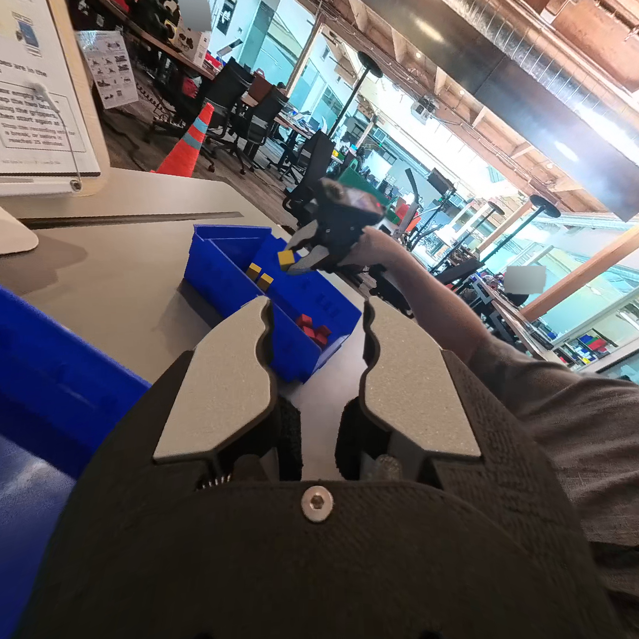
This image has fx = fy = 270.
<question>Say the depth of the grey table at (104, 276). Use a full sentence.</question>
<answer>The distance from the camera to the grey table at (104, 276) is 14.9 in.</answer>
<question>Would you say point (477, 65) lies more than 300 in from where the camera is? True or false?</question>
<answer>False</answer>
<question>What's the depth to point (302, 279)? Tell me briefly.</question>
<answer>The photo places point (302, 279) at a depth of 23.3 in.</answer>
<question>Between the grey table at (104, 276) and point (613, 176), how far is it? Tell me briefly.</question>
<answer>Straight-line distance, point (613, 176) to the grey table at (104, 276): 200.6 in.</answer>
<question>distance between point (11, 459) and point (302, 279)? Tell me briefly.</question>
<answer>Point (11, 459) and point (302, 279) are 18.7 in apart.</answer>
